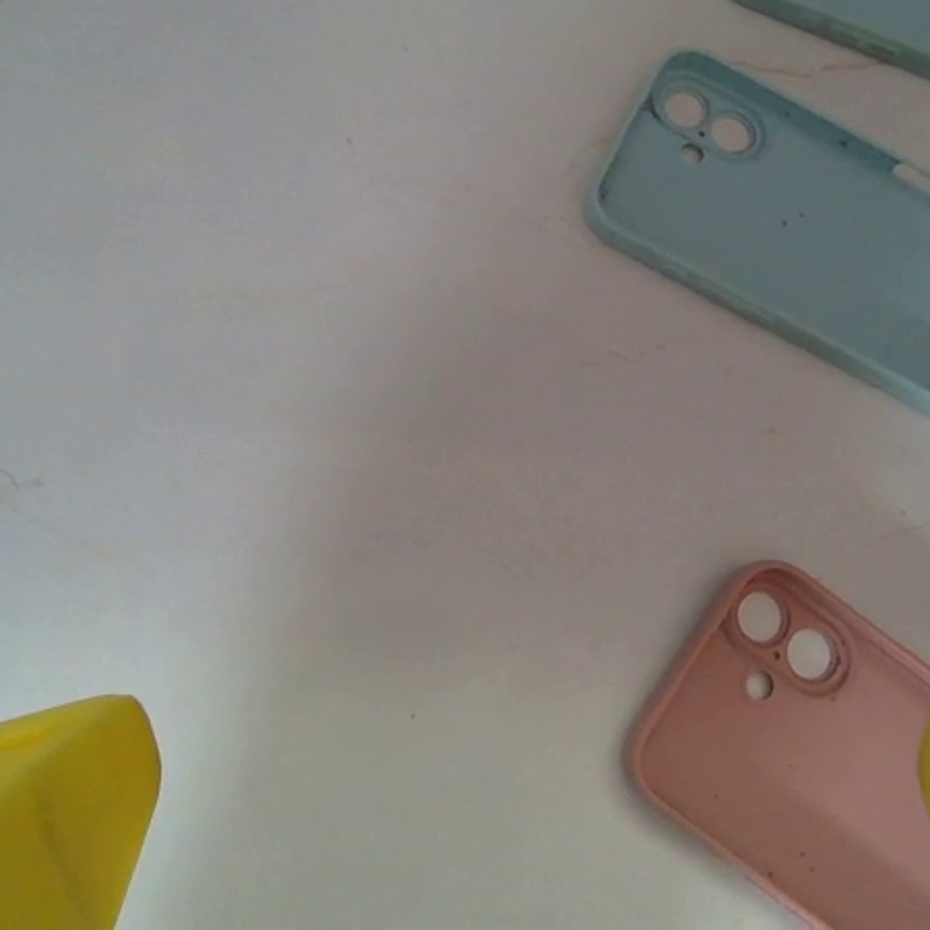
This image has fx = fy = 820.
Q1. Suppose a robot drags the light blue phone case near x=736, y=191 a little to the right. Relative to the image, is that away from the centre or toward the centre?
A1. away from the centre

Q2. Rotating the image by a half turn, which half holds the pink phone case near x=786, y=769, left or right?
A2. left

